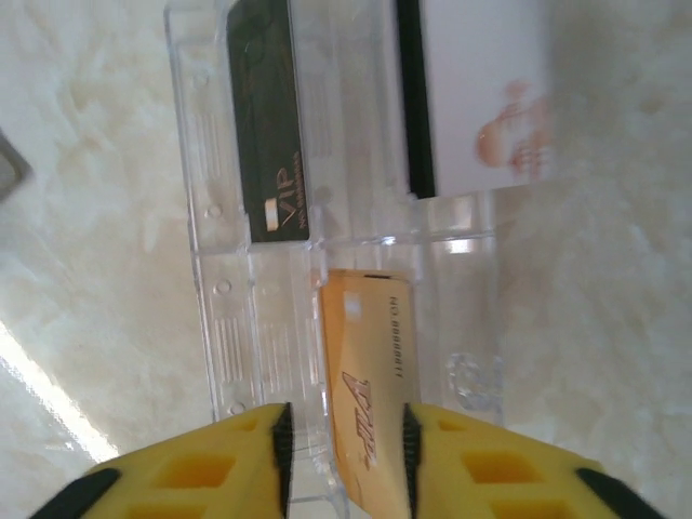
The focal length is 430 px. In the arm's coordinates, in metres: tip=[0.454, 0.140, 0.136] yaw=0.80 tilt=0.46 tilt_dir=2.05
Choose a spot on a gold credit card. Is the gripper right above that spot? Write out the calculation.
Gold credit card: at (368, 368)
Where the gripper would land: (320, 357)
Gap right in the picture ~ 0.013 m
Gap up in the picture ~ 0.001 m
Picture right, in the arm's axes = (cos(yaw), sin(yaw)) = (cos(0.80), sin(0.80)) = (0.697, 0.717)
Picture up, in the arm's axes = (-sin(yaw), cos(yaw)) = (-0.717, 0.697)
Move = gap right * picture right + gap up * picture up = 0.013 * (0.697, 0.717) + 0.001 * (-0.717, 0.697) = (0.008, 0.010) m
Target = tip + move = (0.454, 0.140) + (0.008, 0.010) = (0.462, 0.150) m
Length of the move = sqrt(0.008**2 + 0.010**2) = 0.013 m
Lined up (within 0.02 m)? 0.013 < 0.02, so yes
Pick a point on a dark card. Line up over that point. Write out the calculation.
Dark card: at (265, 119)
Where the gripper would land: (320, 357)
Gap right in the picture ~ -0.020 m
Gap up in the picture ~ 0.085 m
Picture right, in the arm's axes = (cos(yaw), sin(yaw)) = (cos(0.80), sin(0.80)) = (0.697, 0.717)
Picture up, in the arm's axes = (-sin(yaw), cos(yaw)) = (-0.717, 0.697)
Move = gap right * picture right + gap up * picture up = -0.020 * (0.697, 0.717) + 0.085 * (-0.717, 0.697) = (-0.075, 0.045) m
Target = tip + move = (0.454, 0.140) + (-0.075, 0.045) = (0.379, 0.185) m
Length of the move = sqrt((-0.075)**2 + 0.045**2) = 0.087 m
Already lined up (within 0.02 m)? 0.087 >= 0.02, so no
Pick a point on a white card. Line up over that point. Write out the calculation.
White card: at (476, 87)
Where the gripper would land: (320, 357)
Gap right in the picture ~ 0.038 m
Gap up in the picture ~ 0.083 m
Picture right, in the arm's axes = (cos(yaw), sin(yaw)) = (cos(0.80), sin(0.80)) = (0.697, 0.717)
Picture up, in the arm's axes = (-sin(yaw), cos(yaw)) = (-0.717, 0.697)
Move = gap right * picture right + gap up * picture up = 0.038 * (0.697, 0.717) + 0.083 * (-0.717, 0.697) = (-0.033, 0.085) m
Target = tip + move = (0.454, 0.140) + (-0.033, 0.085) = (0.421, 0.225) m
Length of the move = sqrt((-0.033)**2 + 0.085**2) = 0.091 m
Already lined up (within 0.02 m)? 0.091 >= 0.02, so no
